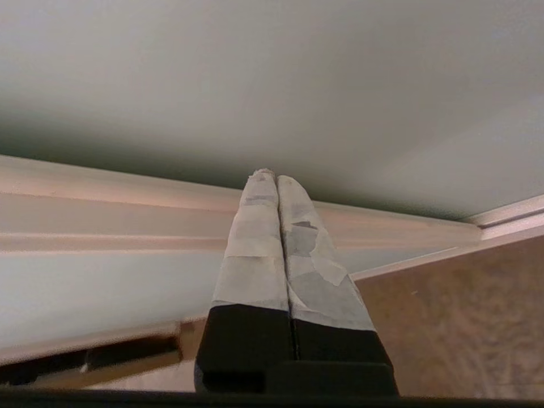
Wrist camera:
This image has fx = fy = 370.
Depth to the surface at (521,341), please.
The camera is 670 millimeters from the surface at (521,341).
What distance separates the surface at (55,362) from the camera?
1002 millimeters.
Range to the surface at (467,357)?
It's roughly 714 millimeters from the lens.
